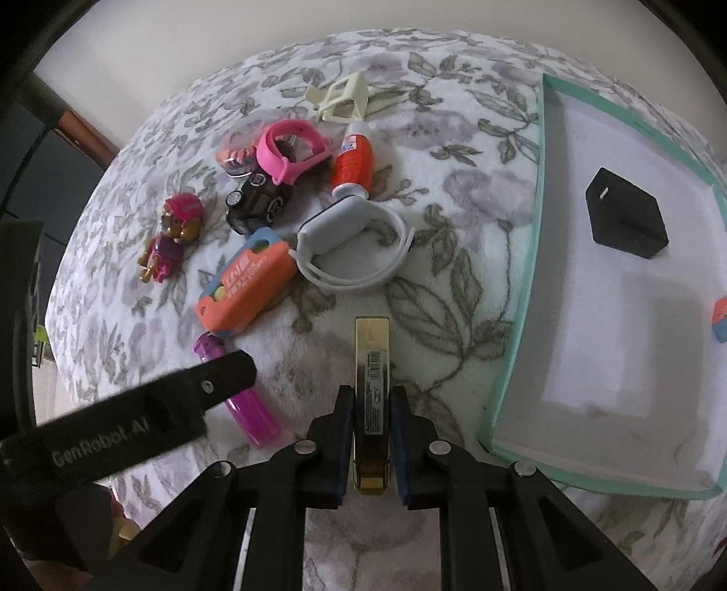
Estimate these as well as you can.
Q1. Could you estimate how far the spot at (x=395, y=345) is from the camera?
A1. 14.0 cm, roughly.

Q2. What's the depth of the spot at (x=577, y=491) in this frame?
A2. The spot at (x=577, y=491) sits about 9.6 cm away.

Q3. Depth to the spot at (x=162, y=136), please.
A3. Roughly 31.0 cm.

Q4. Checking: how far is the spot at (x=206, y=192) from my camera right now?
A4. Maybe 21.0 cm.

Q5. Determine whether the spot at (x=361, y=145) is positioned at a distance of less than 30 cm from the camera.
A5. yes

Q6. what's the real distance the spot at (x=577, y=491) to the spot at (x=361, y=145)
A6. Best guess: 24.2 cm.

